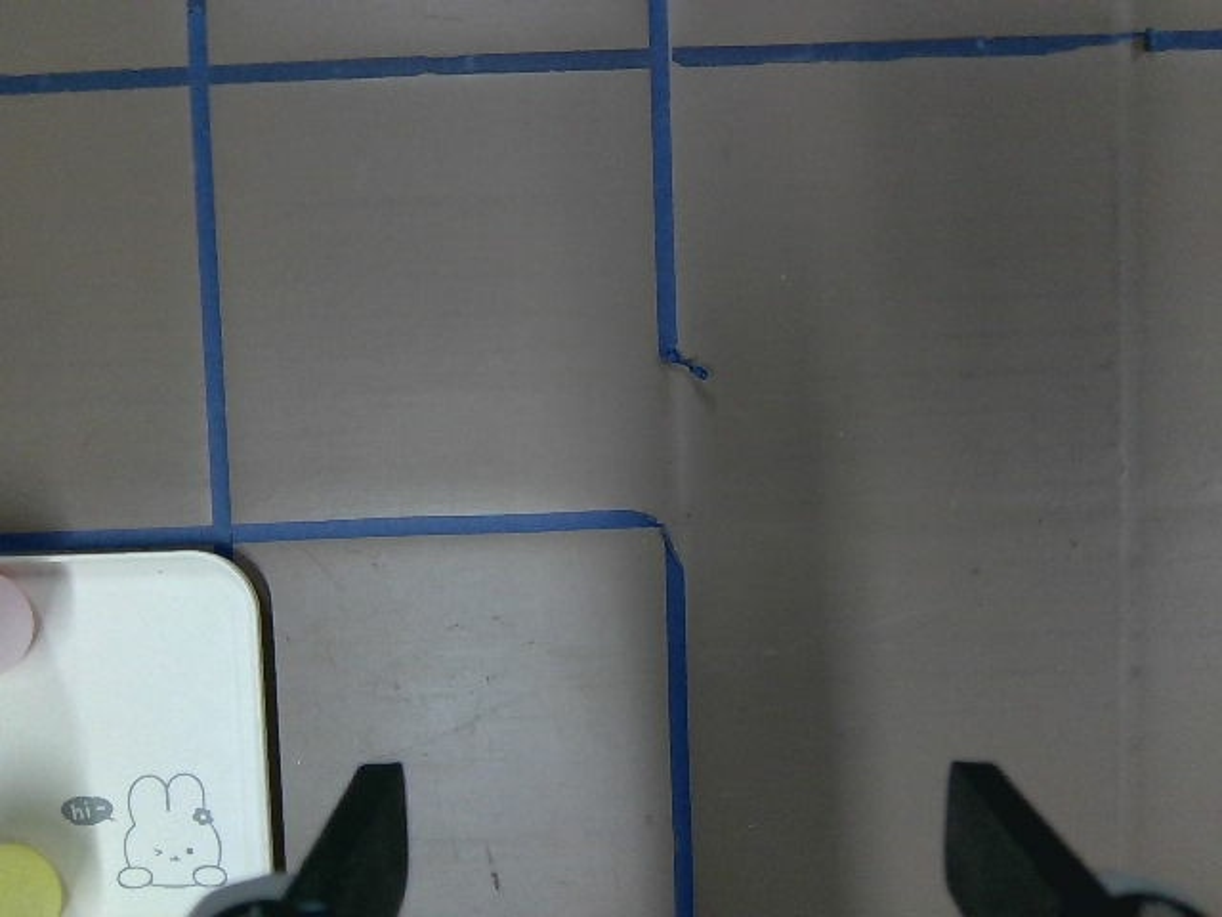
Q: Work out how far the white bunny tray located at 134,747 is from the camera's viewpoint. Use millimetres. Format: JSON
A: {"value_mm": 470}
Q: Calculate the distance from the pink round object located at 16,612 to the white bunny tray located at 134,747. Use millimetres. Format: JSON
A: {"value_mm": 93}
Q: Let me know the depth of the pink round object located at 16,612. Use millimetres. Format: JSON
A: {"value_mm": 448}
